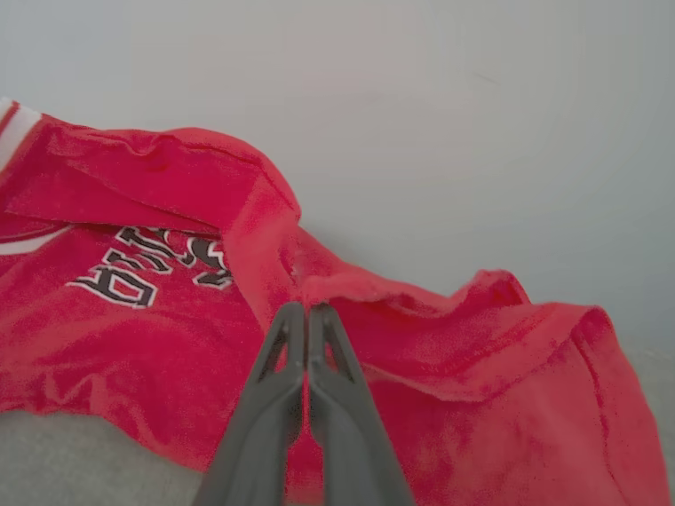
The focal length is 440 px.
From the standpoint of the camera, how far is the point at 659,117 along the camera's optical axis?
0.27 m

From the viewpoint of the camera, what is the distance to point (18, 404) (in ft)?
0.62

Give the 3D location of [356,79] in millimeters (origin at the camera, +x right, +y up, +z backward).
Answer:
(12, 117, -292)

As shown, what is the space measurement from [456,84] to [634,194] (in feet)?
0.49

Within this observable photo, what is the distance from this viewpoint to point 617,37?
250 mm

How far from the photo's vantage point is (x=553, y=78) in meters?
0.27

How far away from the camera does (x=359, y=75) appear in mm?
290

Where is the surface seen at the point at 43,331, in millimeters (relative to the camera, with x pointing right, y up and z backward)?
(-152, -41, -213)

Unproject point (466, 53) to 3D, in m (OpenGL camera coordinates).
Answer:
(0.078, 0.121, -0.269)

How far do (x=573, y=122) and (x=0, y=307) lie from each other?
35.7cm

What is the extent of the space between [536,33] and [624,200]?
0.462ft

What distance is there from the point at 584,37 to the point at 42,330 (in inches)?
13.24

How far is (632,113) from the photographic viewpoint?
274 mm

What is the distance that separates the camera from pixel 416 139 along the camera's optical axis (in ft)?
1.04

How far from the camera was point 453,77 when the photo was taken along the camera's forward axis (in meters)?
0.28

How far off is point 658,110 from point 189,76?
30.9cm

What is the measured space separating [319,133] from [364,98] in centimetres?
4.5

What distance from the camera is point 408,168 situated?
13.22 inches
